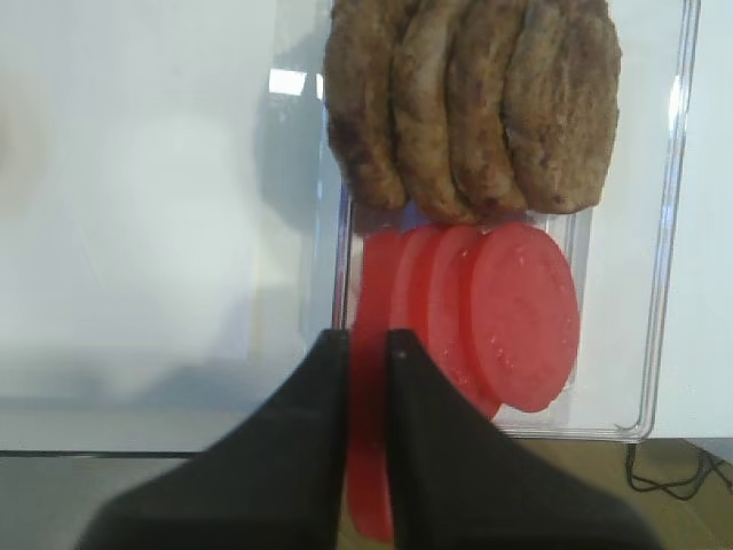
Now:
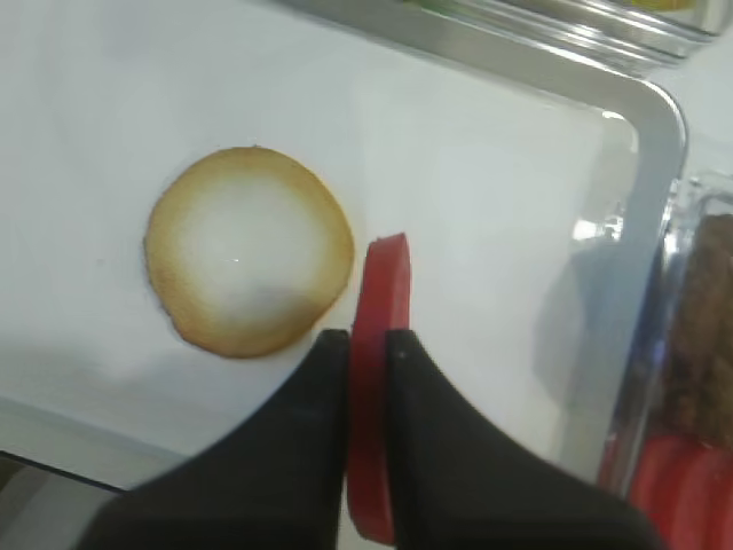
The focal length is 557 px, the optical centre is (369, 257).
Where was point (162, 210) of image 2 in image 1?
out of view
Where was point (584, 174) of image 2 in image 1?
out of view
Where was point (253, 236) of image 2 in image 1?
out of view
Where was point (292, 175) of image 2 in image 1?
out of view
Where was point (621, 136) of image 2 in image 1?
out of view
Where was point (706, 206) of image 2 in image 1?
out of view
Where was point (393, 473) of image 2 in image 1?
on the gripper
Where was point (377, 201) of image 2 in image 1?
[14, 32]
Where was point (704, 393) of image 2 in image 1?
[402, 162]
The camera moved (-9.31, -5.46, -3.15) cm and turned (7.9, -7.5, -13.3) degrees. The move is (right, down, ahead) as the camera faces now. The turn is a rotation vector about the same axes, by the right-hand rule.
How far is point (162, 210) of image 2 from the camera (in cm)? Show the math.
Match in image 1: out of view, so can't triangulate
Depth ≈ 25.8 cm
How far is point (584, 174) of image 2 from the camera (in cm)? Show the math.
Match in image 1: out of view, so can't triangulate
Depth ≈ 28.6 cm
